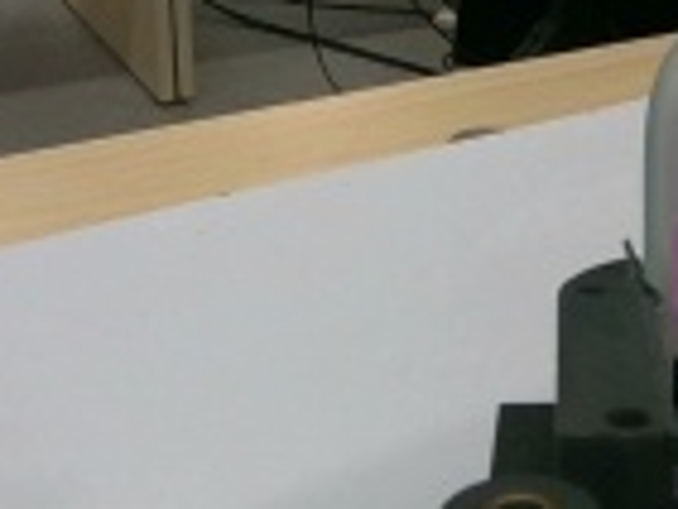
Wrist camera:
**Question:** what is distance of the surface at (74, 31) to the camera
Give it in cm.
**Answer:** 202.9 cm.

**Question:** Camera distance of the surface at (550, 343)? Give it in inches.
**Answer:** About 15.2 in from the camera.

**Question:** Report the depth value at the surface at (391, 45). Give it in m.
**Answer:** Its depth is about 1.970 m.

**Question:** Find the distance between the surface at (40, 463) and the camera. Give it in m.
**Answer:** Looks like 0.339 m.

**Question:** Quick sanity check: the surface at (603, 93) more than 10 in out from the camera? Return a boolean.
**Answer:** true

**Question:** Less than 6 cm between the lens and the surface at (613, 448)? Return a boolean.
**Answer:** false

